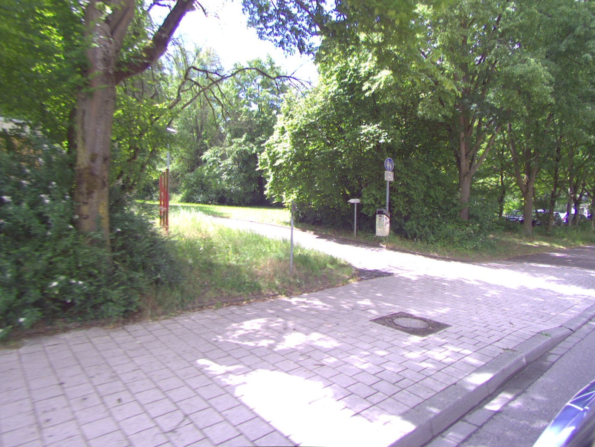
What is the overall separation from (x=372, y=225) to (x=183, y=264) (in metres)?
10.8

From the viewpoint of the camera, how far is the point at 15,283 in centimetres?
361

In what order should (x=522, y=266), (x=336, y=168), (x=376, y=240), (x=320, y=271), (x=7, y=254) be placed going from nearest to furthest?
(x=7, y=254) → (x=320, y=271) → (x=522, y=266) → (x=376, y=240) → (x=336, y=168)

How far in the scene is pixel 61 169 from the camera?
4195mm

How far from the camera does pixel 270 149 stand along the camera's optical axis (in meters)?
15.8

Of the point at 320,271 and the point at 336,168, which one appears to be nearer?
the point at 320,271

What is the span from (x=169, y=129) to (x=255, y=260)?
9.26 ft

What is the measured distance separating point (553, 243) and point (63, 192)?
20041mm

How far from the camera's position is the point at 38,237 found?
4.09 meters

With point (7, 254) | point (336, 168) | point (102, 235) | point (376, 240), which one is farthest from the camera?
point (336, 168)

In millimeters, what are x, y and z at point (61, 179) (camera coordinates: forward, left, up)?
(4327, 2846, 506)

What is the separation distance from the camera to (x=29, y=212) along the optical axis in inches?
153

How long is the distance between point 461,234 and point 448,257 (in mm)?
3562

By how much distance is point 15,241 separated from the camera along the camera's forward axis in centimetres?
403

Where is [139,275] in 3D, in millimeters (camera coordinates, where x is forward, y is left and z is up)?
(4756, 2068, -652)

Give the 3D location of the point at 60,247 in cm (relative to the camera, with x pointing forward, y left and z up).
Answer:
(402, 265, -26)

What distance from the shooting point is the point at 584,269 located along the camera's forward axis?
1066 cm

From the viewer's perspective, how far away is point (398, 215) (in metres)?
14.2

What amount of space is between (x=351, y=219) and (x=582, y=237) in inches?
590

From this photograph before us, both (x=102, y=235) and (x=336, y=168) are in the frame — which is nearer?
(x=102, y=235)

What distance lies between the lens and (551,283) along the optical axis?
27.9ft

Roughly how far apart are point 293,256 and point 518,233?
17988 millimetres

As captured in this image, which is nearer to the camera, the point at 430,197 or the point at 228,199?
the point at 430,197
